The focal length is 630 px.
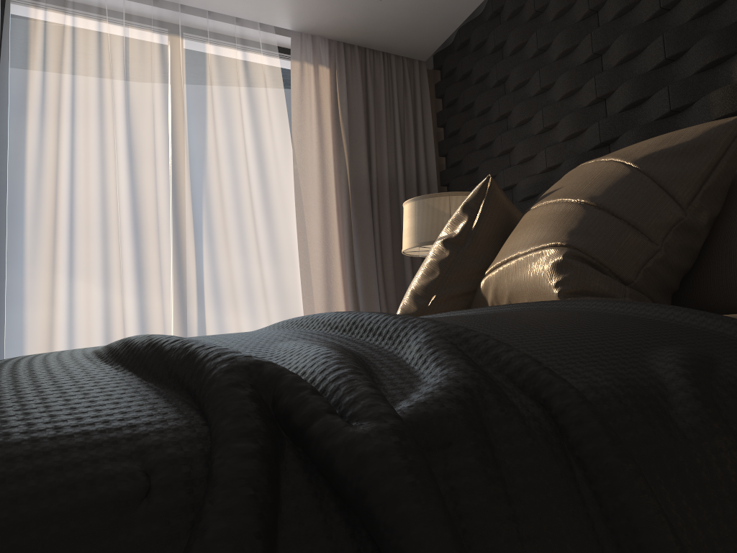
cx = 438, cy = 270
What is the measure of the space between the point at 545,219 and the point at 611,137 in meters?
1.49

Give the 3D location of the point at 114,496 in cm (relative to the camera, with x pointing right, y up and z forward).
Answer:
(-12, -8, 23)

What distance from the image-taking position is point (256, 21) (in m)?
3.69

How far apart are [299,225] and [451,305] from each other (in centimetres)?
232

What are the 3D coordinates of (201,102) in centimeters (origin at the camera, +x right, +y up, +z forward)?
(-130, 92, 349)

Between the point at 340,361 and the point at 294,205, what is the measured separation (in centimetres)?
353

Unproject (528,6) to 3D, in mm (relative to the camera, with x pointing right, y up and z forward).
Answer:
(460, 1337, 3206)

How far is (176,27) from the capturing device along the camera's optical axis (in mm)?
3440

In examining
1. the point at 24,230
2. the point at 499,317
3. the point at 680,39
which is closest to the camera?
the point at 499,317

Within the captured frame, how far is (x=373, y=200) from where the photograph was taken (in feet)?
13.0

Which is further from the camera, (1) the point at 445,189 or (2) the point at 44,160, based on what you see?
(1) the point at 445,189

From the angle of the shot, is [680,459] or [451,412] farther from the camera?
[680,459]

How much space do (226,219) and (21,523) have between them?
3.47m

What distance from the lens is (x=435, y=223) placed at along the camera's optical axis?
2.74 meters

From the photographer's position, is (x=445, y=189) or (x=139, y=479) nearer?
(x=139, y=479)

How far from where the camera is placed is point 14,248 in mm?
2937

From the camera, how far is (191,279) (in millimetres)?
3313

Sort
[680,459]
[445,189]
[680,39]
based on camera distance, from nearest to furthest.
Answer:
[680,459], [680,39], [445,189]

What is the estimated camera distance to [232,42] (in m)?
3.62

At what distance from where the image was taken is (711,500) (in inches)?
12.8

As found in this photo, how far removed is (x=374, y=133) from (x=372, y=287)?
3.26 feet

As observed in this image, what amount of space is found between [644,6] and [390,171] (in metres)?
2.05

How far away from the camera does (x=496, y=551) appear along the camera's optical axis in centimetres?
27
